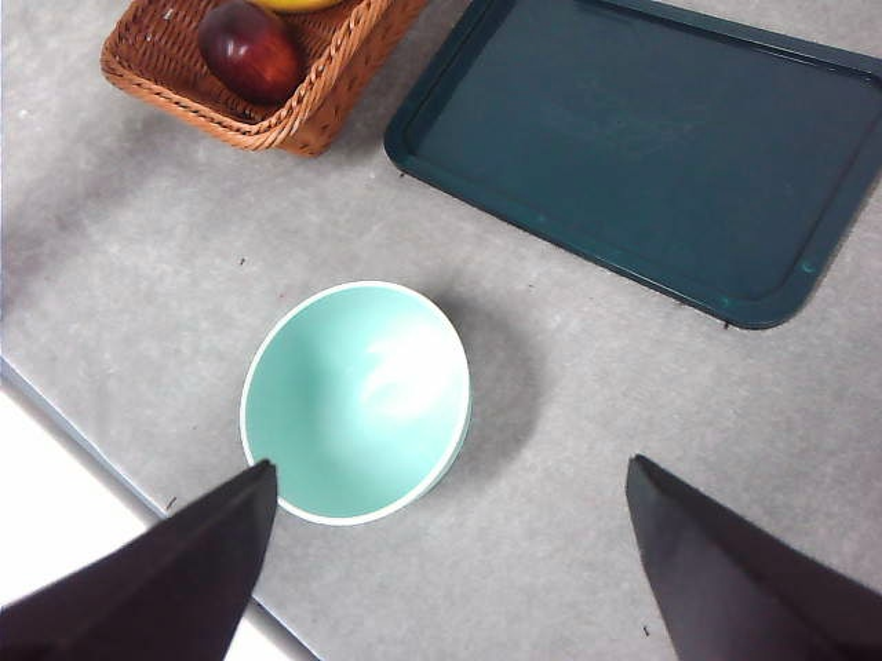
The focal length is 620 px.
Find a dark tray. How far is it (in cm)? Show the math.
Position in the image: (648, 145)
Opposite edges: (450, 30), (857, 216)
Apparent size = √((857 - 450)² + (216 - 30)²) = 447 px
Physical size ≈ 27.4 cm
Depth = focal length × physical size / apparent size = 620 × 27.4 / 447 = 38.0 cm
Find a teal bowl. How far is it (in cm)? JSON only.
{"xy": [356, 400], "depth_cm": 36.2}
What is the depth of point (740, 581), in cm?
8.2
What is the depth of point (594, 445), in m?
0.315
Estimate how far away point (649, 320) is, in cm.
32.6
